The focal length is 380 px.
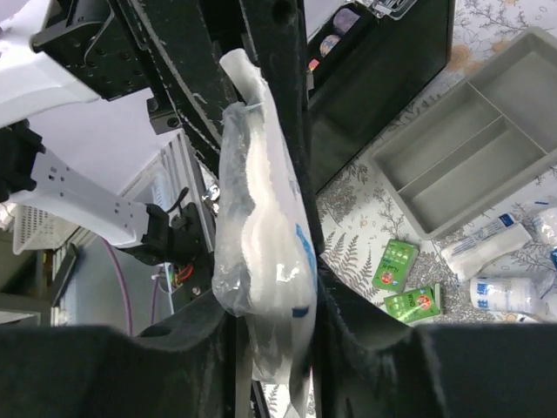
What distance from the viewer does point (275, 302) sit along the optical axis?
9.2 centimetres

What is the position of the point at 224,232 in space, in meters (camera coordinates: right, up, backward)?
(-0.014, -0.006, -0.097)

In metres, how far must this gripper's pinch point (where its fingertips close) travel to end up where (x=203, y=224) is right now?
0.576

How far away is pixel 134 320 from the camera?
2.474 ft

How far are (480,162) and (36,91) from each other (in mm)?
444

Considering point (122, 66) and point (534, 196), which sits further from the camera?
point (534, 196)

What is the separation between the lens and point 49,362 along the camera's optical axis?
33mm

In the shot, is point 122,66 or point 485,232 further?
point 485,232

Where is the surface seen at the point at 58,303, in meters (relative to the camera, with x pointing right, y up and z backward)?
(-0.572, -0.246, -0.980)

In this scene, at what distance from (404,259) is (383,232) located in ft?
0.184

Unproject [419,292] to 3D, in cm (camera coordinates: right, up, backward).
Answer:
(15.7, -9.2, -41.2)

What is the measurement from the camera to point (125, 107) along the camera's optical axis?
0.790 meters

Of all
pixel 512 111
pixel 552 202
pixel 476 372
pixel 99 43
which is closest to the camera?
pixel 476 372

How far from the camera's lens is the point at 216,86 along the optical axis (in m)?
0.124

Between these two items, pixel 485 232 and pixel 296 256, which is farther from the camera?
pixel 485 232

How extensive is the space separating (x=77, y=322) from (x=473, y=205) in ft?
2.908

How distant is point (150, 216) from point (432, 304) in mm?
426

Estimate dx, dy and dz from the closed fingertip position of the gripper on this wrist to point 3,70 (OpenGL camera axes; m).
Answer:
(-0.185, 0.113, -0.104)

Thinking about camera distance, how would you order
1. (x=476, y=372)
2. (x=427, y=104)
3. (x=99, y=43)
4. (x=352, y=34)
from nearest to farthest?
(x=476, y=372), (x=99, y=43), (x=352, y=34), (x=427, y=104)

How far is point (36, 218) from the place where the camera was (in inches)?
39.22

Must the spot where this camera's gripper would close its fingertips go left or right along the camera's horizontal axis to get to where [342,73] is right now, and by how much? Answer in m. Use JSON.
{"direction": "right", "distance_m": 0.055}

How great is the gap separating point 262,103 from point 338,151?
14.80 inches

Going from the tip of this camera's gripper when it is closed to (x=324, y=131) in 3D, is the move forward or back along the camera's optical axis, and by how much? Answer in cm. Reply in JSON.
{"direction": "forward", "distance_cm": 24.9}

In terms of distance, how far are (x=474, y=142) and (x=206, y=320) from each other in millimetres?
440

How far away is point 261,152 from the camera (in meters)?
0.095

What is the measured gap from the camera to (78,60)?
23.8 centimetres

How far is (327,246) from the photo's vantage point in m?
0.531
